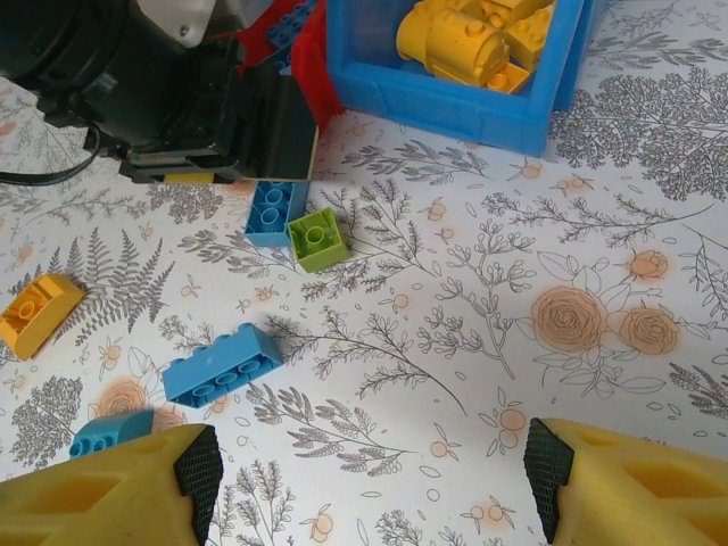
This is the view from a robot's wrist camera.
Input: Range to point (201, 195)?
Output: 362 mm.
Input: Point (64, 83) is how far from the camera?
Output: 172 mm.
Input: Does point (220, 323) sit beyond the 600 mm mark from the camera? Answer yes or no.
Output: No.
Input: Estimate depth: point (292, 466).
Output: 254 mm.
